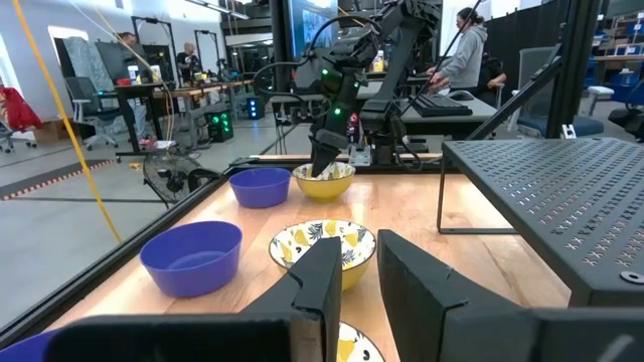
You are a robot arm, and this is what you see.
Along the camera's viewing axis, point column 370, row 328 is 32 cm out.
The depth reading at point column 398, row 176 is 73 cm.
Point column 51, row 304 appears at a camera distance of 35 cm.
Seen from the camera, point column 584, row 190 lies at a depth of 26 cm.
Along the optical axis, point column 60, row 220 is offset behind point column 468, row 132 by 175 cm.
